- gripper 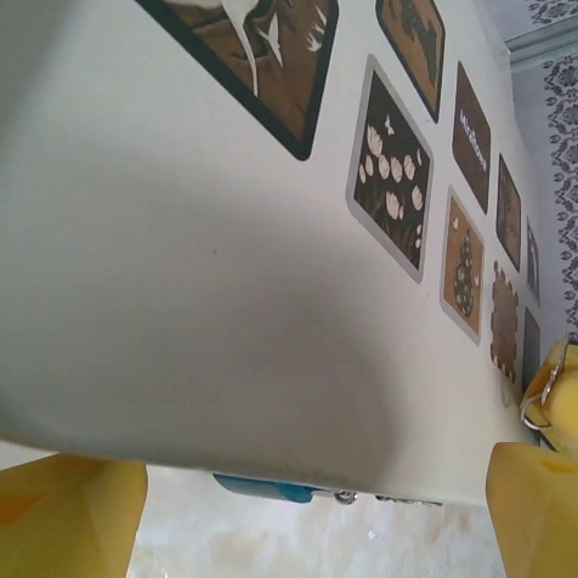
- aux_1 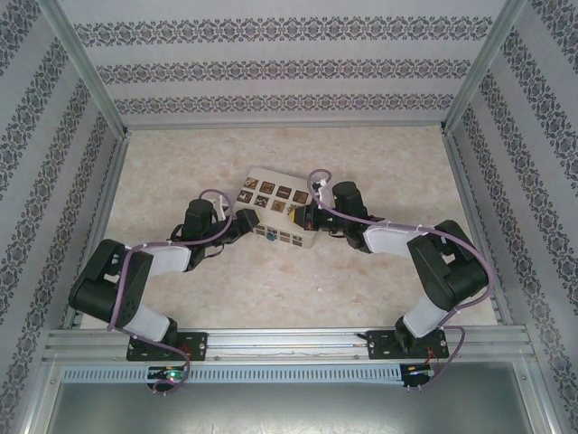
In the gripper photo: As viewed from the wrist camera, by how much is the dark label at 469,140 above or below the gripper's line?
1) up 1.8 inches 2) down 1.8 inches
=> 1)
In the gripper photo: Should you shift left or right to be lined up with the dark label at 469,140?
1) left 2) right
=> 2)
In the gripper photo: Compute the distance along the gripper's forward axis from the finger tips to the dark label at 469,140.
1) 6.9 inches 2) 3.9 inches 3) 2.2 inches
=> 2)
